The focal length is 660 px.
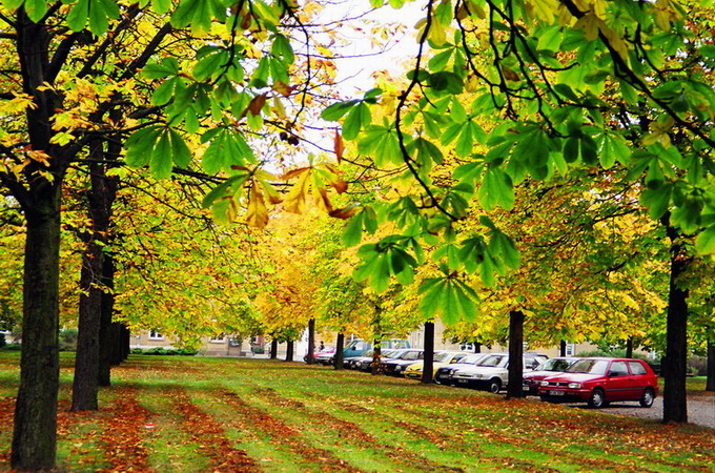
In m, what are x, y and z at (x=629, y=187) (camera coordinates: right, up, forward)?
(4.96, 0.89, 12.10)

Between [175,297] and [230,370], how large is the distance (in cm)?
1922

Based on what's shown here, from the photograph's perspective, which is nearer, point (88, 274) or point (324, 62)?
point (324, 62)

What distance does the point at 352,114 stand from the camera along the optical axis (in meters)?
2.76

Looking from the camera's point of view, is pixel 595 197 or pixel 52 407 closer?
pixel 52 407

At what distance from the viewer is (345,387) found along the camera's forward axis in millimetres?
24312

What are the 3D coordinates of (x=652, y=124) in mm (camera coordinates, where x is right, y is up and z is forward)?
(1350, 513, 3035)

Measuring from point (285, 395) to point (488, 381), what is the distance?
11067mm

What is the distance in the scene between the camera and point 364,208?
9.37 ft

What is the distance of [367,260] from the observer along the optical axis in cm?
290

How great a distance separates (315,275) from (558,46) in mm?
28209

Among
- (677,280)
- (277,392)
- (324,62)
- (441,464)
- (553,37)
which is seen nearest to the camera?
(553,37)

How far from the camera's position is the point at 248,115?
3000mm

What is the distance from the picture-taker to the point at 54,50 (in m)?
10.7

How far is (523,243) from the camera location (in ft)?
45.7

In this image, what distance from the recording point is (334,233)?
1126 inches

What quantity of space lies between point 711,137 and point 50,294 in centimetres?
720

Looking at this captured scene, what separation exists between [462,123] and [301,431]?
9874 millimetres

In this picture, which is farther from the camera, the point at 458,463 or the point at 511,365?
the point at 511,365

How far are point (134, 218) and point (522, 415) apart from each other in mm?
10677

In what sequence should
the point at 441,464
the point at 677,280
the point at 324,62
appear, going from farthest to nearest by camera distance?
the point at 677,280 > the point at 441,464 > the point at 324,62

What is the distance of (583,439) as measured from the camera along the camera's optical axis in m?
13.1

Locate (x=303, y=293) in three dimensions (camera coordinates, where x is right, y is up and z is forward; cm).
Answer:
(-271, -287, 3319)
